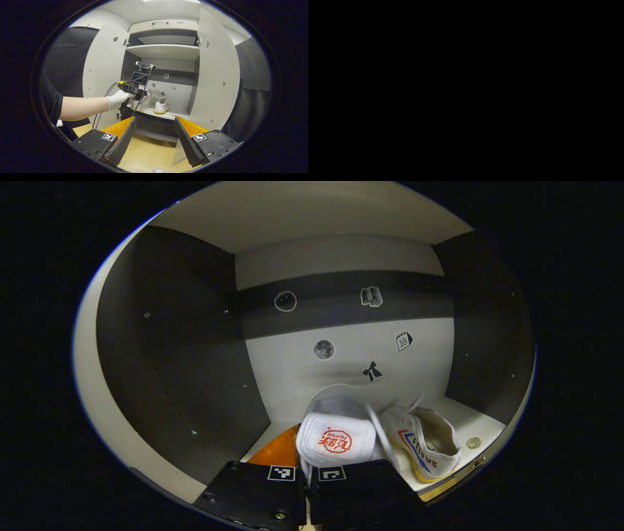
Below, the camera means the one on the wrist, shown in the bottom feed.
What is the depth value of the point at 226,348 in inches? Roughly is fine.
approximately 10 in
From this vantage point, how far off is the point at 194,333 in inches? Roughly is fine.
approximately 7 in
How far is the point at 216,339 from where the picture was taken in inches? Roughly is fine.
approximately 9 in
Depth-wise, the point at 199,315 or the point at 240,289: which comes first?
the point at 199,315
Please verify whether the lens is less than 3 in from the point at 202,302. True or false?
false
Can you tell how far the point at 199,319 is from the camera in inches? Roughly is fine.
approximately 7 in
